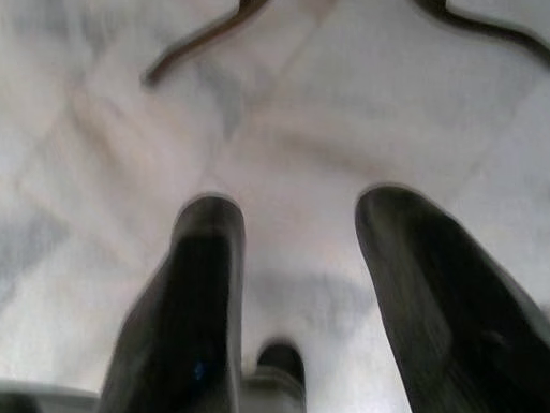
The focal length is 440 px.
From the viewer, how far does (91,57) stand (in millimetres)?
755

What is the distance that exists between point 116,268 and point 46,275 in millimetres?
121

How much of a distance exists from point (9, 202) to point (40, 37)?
319 millimetres

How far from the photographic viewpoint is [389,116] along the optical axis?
65.3cm

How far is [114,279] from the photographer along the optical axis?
66.7cm

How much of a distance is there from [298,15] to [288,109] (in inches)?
6.26

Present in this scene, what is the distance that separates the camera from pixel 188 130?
2.258ft

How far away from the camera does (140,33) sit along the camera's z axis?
2.436 feet

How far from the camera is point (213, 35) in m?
0.607

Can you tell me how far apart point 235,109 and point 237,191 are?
0.131 meters

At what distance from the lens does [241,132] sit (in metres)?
0.676

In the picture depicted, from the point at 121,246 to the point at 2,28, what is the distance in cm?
51.0

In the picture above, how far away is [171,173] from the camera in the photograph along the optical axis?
2.234ft

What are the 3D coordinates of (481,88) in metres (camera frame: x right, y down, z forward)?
(0.303, -0.173, 0.647)

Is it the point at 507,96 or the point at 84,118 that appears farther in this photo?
the point at 84,118

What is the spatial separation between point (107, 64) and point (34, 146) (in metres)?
0.190

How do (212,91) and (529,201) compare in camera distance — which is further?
(212,91)

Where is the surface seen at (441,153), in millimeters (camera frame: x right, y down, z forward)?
(241, -76, 639)

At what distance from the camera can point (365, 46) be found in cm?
67.3

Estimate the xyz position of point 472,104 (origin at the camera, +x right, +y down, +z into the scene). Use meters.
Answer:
(0.288, -0.149, 0.645)
